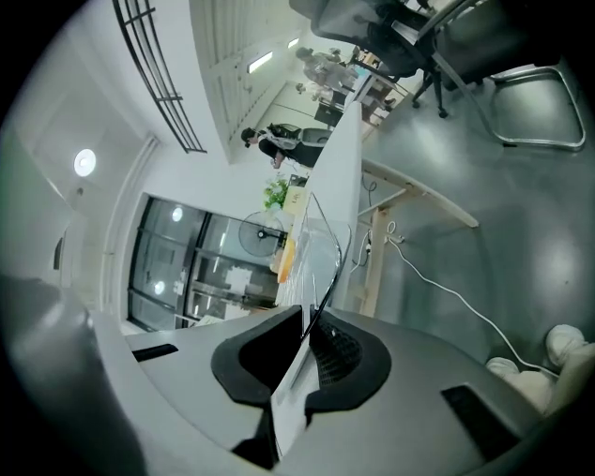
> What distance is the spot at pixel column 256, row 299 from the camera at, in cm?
around 295.5 centimetres
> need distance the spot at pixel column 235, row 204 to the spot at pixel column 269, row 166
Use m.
around 1.213 metres
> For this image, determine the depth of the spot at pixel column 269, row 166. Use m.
around 3.133 metres
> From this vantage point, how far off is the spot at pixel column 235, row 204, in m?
around 2.911 metres
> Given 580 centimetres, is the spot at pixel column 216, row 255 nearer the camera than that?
yes
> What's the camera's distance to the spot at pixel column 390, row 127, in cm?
around 117.9 centimetres
